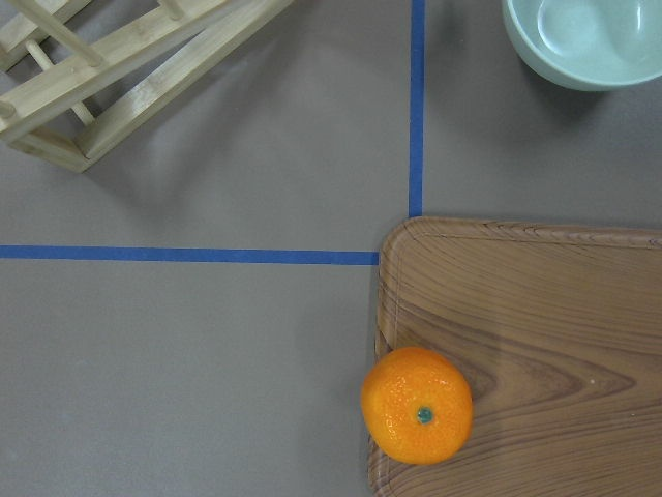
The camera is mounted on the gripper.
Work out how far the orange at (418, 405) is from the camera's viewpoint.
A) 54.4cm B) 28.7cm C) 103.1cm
B) 28.7cm
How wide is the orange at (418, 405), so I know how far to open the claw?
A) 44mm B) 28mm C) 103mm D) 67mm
D) 67mm
